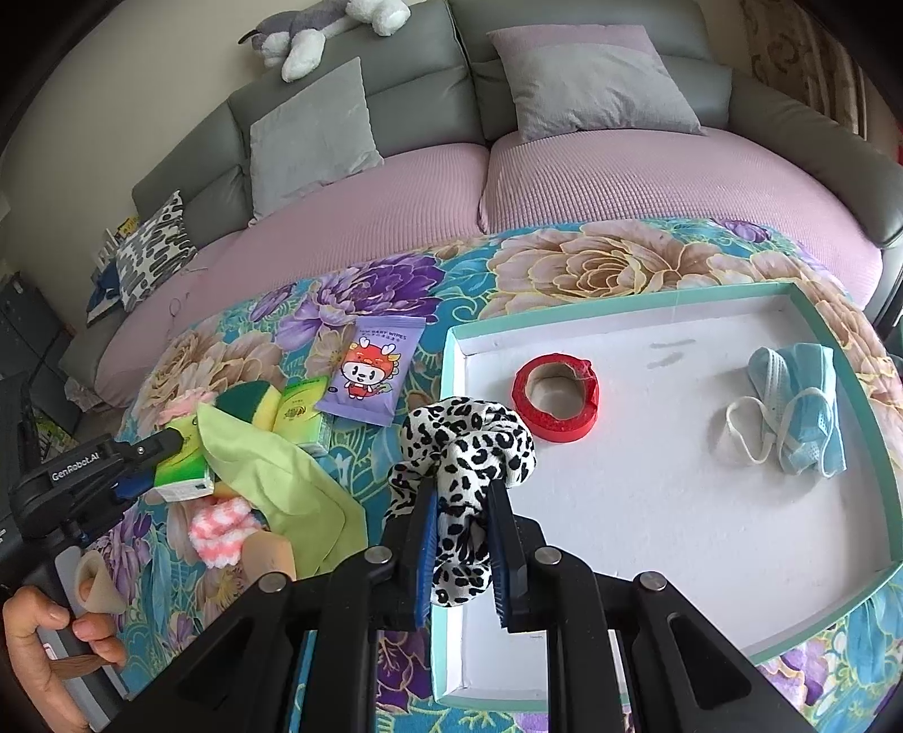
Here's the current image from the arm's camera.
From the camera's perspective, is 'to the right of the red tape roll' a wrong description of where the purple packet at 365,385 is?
Yes

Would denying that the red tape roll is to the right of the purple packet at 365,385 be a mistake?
Yes

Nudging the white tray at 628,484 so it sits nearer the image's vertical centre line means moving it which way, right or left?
Left

